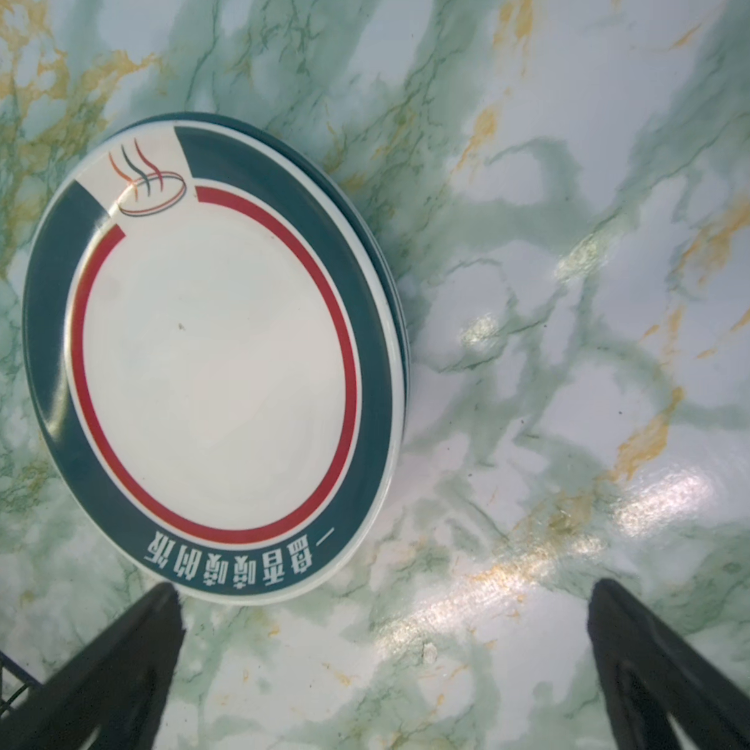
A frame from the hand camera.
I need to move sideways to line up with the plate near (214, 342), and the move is 7 centimeters left.
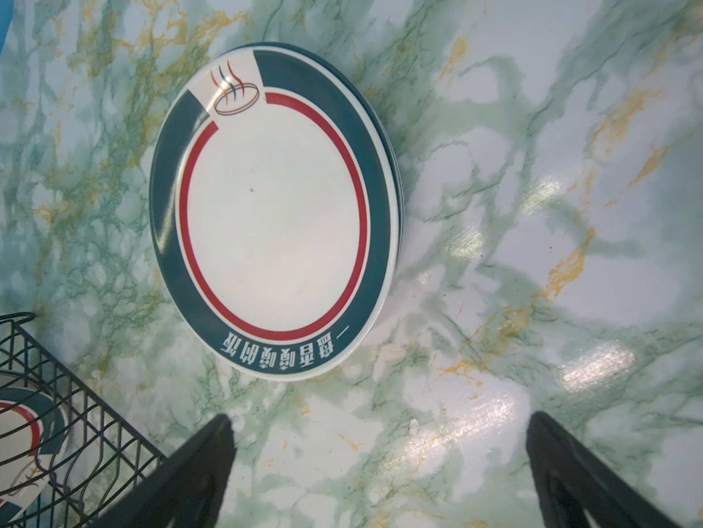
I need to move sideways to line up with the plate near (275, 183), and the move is 6 centimeters left.
